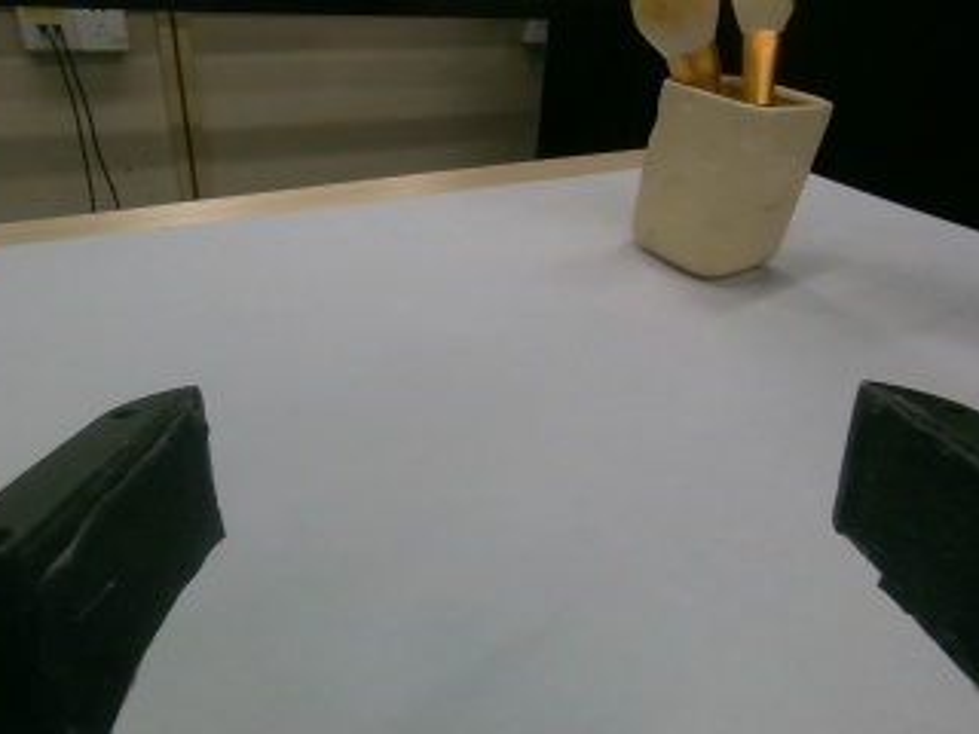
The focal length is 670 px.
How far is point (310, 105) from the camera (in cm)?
152.3
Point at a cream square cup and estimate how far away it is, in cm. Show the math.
Position in the image: (732, 148)
Endpoints: (702, 277), (746, 102)
Span in the image = sqrt((746 - 702)^2 + (277 - 102)^2) = 180 px
Actual span ≈ 10.5 cm
Depth = focal length * actual span / span in the image = 670 * 10.5 / 180 = 39.1 cm
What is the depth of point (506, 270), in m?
0.41
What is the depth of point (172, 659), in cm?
18.4
